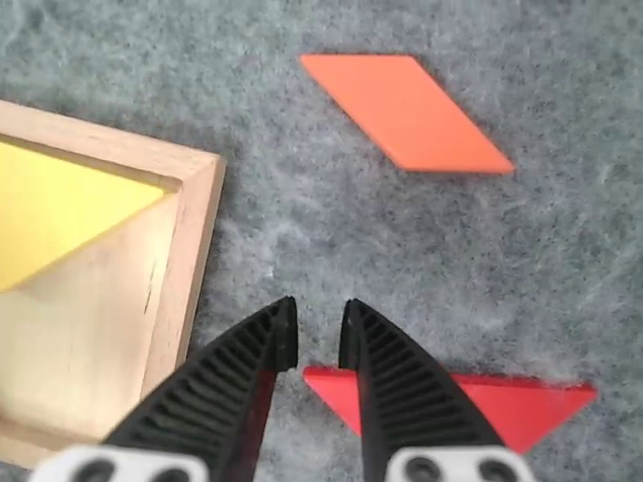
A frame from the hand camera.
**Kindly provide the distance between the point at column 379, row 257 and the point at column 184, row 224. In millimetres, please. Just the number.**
65

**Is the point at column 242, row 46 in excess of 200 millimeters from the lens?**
No

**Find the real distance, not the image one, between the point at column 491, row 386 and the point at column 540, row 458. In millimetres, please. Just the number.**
35

